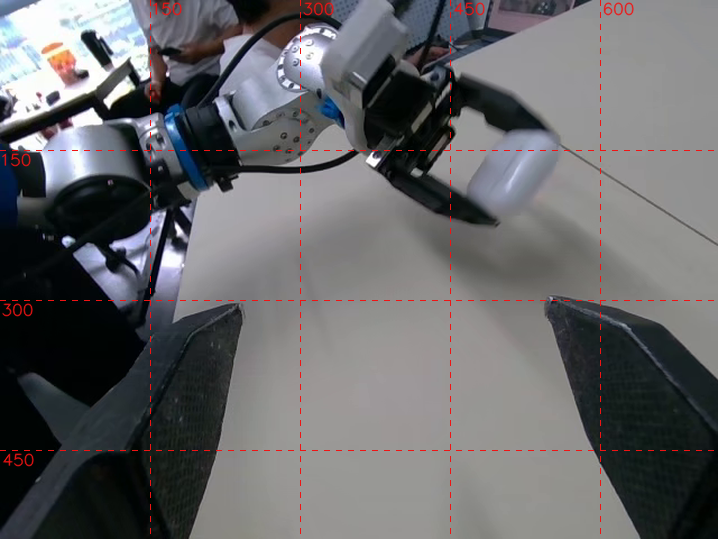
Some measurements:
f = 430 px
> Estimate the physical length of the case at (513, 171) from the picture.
Around 5.3 centimeters
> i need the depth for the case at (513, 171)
Around 23.2 centimeters
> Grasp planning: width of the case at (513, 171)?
Around 3.6 centimeters
